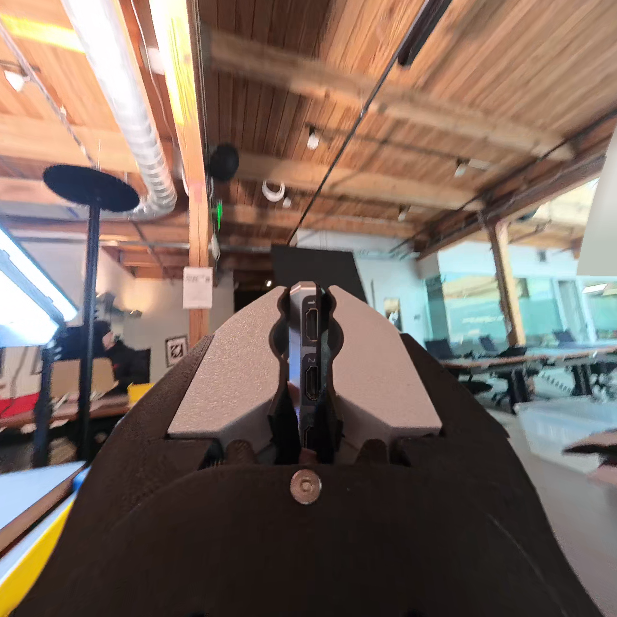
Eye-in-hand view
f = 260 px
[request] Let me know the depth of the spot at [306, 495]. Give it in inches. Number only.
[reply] 2
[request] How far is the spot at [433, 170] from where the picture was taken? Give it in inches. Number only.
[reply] 152
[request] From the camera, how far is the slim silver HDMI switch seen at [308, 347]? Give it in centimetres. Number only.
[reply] 12
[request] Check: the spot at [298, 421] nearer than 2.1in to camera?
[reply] No.
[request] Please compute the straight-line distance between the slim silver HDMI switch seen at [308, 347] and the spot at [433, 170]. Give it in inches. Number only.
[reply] 184
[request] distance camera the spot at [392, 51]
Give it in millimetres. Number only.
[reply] 2249
